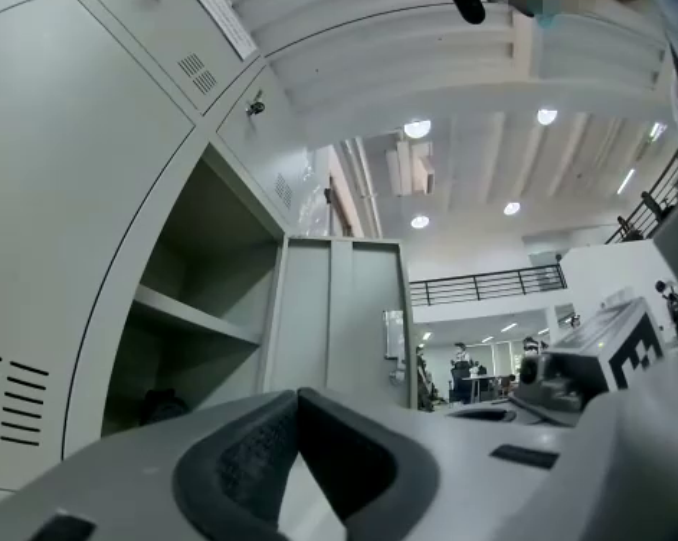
Find the distance between pixel x=376, y=190 and the camera.
(A) 1129 cm
(B) 5353 cm
(C) 2458 cm
(D) 518 cm
D

Find the distance between pixel x=183, y=235 and the camera.
(A) 9 cm
(B) 45 cm
(C) 15 cm
(D) 26 cm
B

Find the distance between pixel x=439, y=225 and the camera.
(A) 2752 cm
(B) 5715 cm
(C) 638 cm
(D) 1325 cm
C

Find the distance between pixel x=307, y=344 and the camera.
(A) 36 cm
(B) 52 cm
A

Find the distance between pixel x=144, y=230 and the camera.
(A) 4 cm
(B) 10 cm
(C) 6 cm
(D) 15 cm
D

Find the distance between pixel x=367, y=265 and the camera.
(A) 84 cm
(B) 45 cm
B

